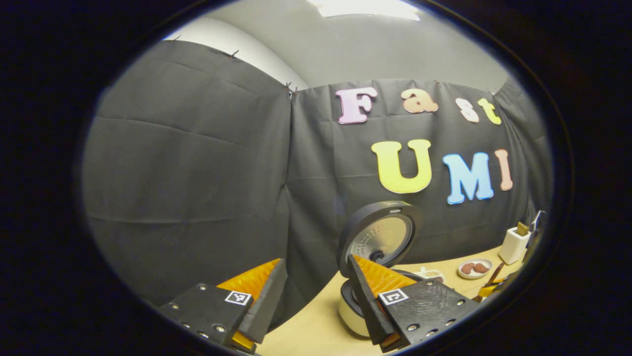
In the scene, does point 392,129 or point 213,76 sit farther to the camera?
point 392,129

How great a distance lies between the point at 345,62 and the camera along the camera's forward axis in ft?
6.331

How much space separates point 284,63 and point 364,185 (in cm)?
263.2

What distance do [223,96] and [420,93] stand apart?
126.4cm

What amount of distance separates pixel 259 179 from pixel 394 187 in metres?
0.731

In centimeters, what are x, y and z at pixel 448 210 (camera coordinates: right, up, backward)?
(73.0, -19.9, -63.7)

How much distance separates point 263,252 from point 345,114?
108.1 cm

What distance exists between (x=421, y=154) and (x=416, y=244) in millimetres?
567

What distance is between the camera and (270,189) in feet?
2.866

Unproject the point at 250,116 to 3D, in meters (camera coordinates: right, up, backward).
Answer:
(-0.389, 0.414, -0.799)

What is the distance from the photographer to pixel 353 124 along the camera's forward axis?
36.85 inches

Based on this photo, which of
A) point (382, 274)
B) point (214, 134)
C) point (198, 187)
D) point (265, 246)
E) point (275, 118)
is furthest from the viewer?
point (275, 118)

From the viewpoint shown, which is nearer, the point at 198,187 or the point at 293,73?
the point at 198,187

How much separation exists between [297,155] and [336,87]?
0.704 meters

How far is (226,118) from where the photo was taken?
651 millimetres

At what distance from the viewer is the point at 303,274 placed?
35.36 inches

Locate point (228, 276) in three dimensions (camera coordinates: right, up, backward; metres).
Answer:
(-0.410, -0.513, -0.514)

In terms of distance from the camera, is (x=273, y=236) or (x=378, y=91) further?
(x=378, y=91)

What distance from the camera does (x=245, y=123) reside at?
764 millimetres

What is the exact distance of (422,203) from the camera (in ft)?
2.323

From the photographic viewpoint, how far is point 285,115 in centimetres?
107.9

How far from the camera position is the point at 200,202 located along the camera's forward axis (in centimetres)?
50.8

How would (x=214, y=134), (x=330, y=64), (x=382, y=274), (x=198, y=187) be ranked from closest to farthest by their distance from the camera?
(x=382, y=274), (x=198, y=187), (x=214, y=134), (x=330, y=64)
